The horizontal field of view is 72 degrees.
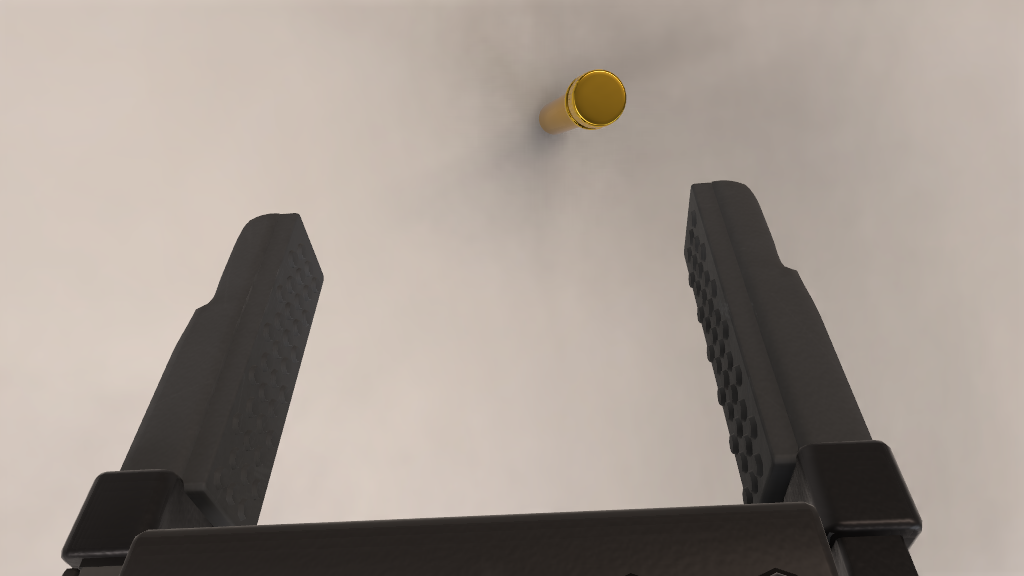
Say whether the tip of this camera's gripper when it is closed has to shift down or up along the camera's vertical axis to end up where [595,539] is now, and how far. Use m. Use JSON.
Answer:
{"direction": "down", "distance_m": 0.034}

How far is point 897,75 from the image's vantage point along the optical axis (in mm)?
239

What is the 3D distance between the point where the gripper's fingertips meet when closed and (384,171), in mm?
100

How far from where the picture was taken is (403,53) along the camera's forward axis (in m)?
0.215

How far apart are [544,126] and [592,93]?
4.9 centimetres

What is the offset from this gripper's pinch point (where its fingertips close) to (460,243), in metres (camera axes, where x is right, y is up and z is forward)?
(-0.014, 0.004, 0.096)

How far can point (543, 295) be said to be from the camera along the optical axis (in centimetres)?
23.2

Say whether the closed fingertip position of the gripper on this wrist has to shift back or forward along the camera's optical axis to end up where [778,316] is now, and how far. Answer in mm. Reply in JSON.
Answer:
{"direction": "back", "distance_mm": 33}

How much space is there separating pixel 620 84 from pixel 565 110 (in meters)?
0.015

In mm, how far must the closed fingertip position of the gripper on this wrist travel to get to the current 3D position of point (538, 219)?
100

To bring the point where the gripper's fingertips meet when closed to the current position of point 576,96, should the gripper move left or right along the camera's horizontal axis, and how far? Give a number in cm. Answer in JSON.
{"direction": "right", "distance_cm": 1.8}

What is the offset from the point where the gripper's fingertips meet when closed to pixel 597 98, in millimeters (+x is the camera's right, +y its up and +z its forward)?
(24, 36, 40)

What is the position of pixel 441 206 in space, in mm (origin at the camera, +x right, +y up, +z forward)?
(-22, 26, 223)

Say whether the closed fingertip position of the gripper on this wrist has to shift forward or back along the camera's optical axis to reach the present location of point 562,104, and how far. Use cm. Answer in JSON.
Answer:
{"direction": "forward", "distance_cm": 5.9}

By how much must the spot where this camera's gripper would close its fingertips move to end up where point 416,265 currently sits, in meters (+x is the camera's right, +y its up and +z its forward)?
(-0.028, -0.003, 0.095)

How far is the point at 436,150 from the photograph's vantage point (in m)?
0.220

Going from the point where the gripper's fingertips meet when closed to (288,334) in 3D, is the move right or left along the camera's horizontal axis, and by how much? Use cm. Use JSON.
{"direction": "left", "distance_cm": 3.4}

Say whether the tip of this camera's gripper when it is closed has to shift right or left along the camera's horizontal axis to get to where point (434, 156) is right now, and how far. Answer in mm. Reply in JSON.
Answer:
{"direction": "left", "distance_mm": 21}

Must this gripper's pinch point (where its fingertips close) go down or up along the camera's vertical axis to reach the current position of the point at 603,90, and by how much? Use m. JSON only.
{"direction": "up", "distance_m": 0.038}
